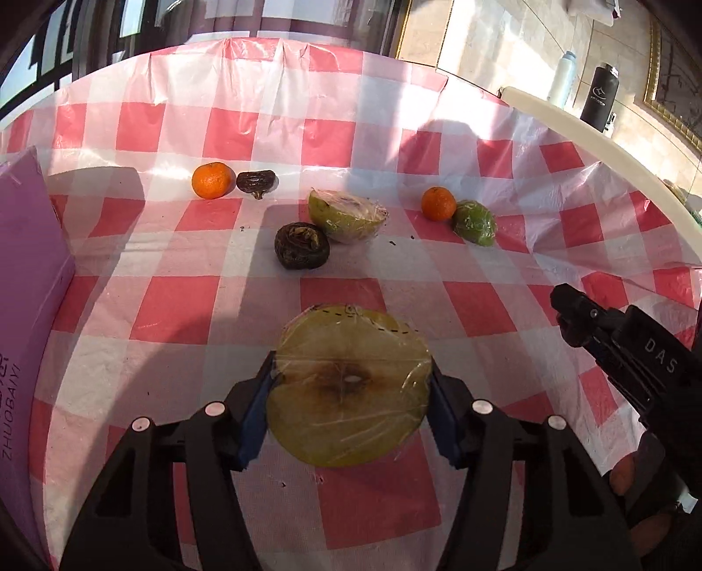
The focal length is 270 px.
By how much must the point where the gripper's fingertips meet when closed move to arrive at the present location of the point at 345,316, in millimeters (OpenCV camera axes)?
(-2, -24, -25)

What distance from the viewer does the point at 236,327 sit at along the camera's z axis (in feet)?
0.493

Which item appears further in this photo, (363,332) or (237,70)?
(237,70)

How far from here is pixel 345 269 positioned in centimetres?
20.2

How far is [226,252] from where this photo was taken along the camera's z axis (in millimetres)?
191

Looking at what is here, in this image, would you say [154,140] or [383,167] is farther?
[383,167]

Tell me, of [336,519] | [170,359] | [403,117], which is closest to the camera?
[336,519]

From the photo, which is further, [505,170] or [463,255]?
[505,170]

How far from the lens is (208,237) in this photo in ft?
0.653

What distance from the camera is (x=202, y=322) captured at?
14.7 centimetres

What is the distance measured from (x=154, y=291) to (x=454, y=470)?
8.54 inches

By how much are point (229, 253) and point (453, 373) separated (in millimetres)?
179

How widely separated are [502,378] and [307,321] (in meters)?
0.140

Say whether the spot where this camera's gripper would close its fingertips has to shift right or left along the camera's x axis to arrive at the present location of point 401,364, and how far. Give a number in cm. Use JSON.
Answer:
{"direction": "right", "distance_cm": 1.9}

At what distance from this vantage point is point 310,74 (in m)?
0.209

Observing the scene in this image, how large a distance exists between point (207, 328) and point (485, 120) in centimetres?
37.4

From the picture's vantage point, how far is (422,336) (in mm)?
172

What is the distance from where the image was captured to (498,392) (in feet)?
0.492

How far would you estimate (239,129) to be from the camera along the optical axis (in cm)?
22.3

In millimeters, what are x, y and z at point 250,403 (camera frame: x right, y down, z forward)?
(-32, 37, 79)

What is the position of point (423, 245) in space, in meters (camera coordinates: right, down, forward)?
(0.068, -0.041, 0.245)

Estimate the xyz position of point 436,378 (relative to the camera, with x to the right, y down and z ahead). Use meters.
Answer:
(0.033, 0.034, 0.094)

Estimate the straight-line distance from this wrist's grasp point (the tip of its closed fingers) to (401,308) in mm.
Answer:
69

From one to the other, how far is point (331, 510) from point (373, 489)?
0.023 metres

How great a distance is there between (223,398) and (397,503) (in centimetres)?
10.1

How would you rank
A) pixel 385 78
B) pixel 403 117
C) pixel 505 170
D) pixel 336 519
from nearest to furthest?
1. pixel 336 519
2. pixel 385 78
3. pixel 403 117
4. pixel 505 170

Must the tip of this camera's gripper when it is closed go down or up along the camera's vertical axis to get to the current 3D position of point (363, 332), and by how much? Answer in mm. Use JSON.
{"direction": "up", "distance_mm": 18}
